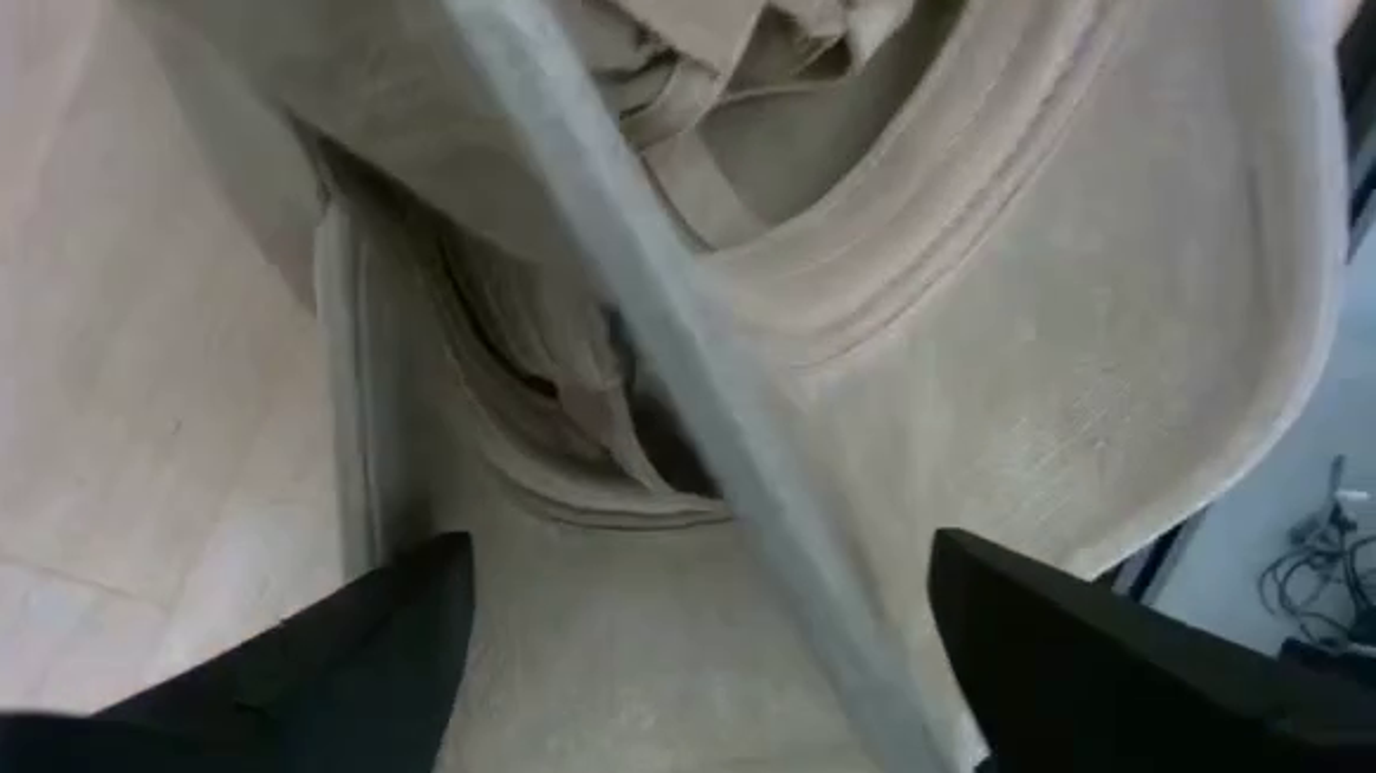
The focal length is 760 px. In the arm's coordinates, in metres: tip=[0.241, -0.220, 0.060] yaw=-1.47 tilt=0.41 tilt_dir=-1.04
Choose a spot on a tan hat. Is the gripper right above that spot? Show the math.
Tan hat: pixel (1032, 315)
Going straight down, the gripper lands at: (605, 493)
Error right in the picture ≈ 0.081 m
Error up in the picture ≈ 0.033 m
Picture right, in the arm's axes = (cos(yaw), sin(yaw)) = (cos(-1.47), sin(-1.47)) = (0.101, -0.995)
Picture up, in the arm's axes = (-sin(yaw), cos(yaw)) = (0.995, 0.101)
Move = error right * picture right + error up * picture up = 0.081 * (0.101, -0.995) + 0.033 * (0.995, 0.101) = (0.041, -0.077) m
Target = tip + move = (0.241, -0.220) + (0.041, -0.077) = (0.282, -0.297) m
Distance to move = sqrt(0.041^2 + (-0.077)^2) = 0.087 m
Lined up (within 0.02 m)? 0.087 >= 0.02, so no
